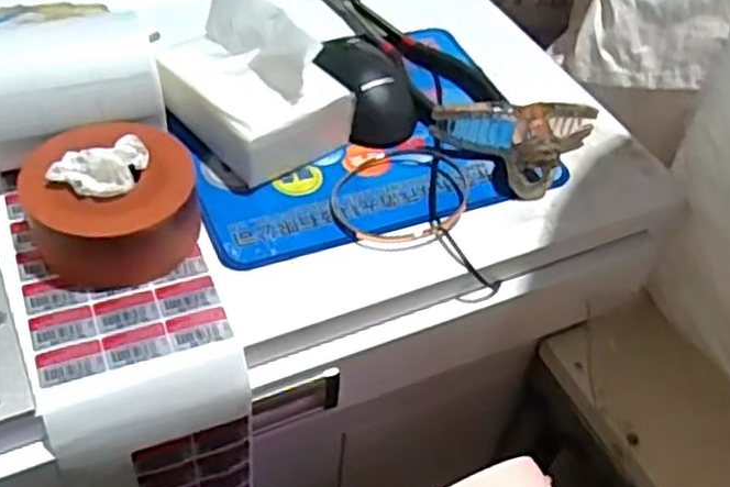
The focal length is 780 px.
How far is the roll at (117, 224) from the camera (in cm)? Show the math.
Edges: (20, 204), (198, 204)
Real span ~ 10.4 cm
Span in pixels = 198 - 20 = 178 px
Distance = focal length * real span / span in pixels = 780 * 10.4 / 178 = 45.6 cm
